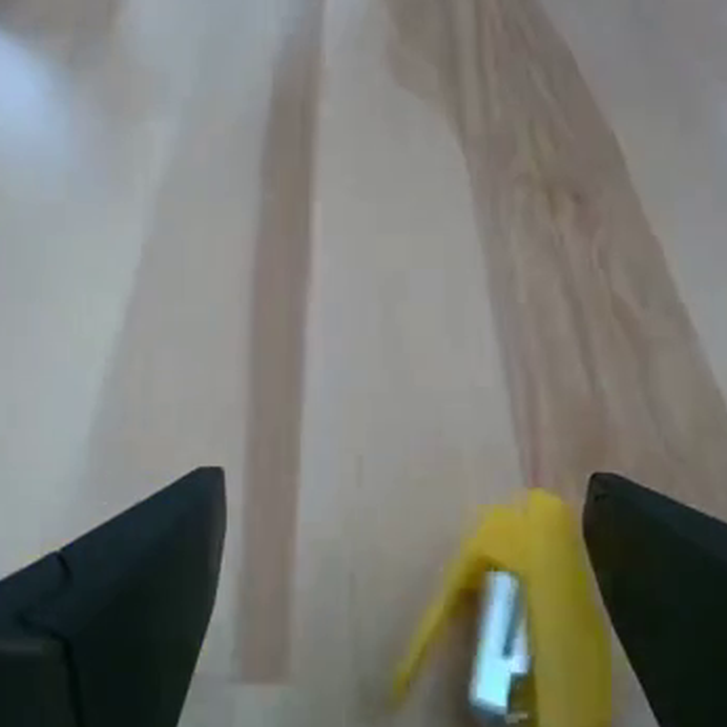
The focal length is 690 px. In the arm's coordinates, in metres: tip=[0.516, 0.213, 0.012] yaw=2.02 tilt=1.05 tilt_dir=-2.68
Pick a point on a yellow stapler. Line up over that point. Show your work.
Yellow stapler: at (513, 627)
Spot straight below the gripper: (405, 556)
Gap right in the image: about 0.015 m
Gap up in the image: about -0.019 m
Image right, in the arm's axes = (cos(yaw), sin(yaw)) = (cos(2.02), sin(2.02)) = (-0.434, 0.901)
Image up, in the arm's axes = (-sin(yaw), cos(yaw)) = (-0.901, -0.434)
Move = gap right * image right + gap up * image up = 0.015 * (-0.434, 0.901) + (-0.019) * (-0.901, -0.434) = (0.011, 0.022) m
Target = tip + move = (0.516, 0.213) + (0.011, 0.022) = (0.527, 0.235) m
Distance to move = sqrt(0.011^2 + 0.022^2) = 0.025 m
Already lined up (within 0.02 m)? 0.025 >= 0.02, so no
